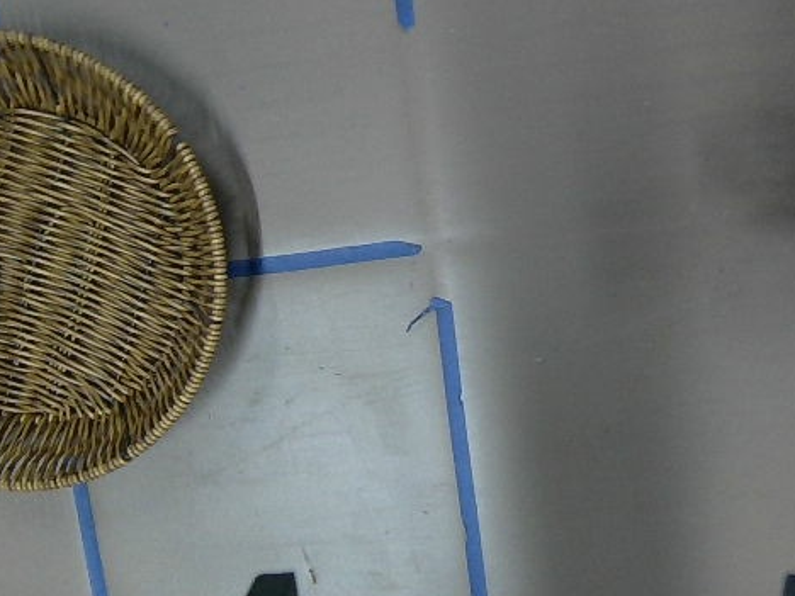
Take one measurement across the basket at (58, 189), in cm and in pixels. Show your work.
Physical size ≈ 23.4 cm
Opposite edges: (67, 46), (67, 484)
Size in pixels = 484 - 46 = 438 px
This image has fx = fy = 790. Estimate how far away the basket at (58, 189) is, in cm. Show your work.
Depth = focal length × physical size / size in pixels = 790 × 23.4 / 438 = 42.2 cm
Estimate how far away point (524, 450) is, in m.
0.464
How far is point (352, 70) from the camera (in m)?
0.440
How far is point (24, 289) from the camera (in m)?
0.456
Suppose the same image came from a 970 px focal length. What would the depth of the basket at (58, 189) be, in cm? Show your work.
Depth = focal length × physical size / size in pixels = 970 × 23.4 / 438 = 51.8 cm
